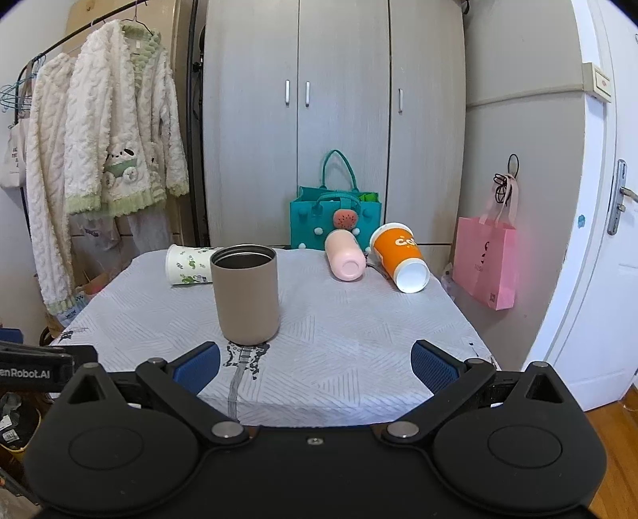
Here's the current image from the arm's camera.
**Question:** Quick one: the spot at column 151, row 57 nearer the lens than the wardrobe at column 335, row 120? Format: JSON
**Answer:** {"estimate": true}

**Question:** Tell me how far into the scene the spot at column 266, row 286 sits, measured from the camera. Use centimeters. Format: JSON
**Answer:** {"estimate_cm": 32.0}

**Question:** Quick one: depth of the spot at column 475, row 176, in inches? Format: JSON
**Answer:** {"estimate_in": 42.0}

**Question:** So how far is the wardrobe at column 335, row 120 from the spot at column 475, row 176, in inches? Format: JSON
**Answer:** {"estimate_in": 24.7}

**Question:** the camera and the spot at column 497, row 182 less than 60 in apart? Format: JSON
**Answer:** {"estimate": true}

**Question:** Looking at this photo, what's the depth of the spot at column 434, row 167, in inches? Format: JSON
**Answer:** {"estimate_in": 43.8}

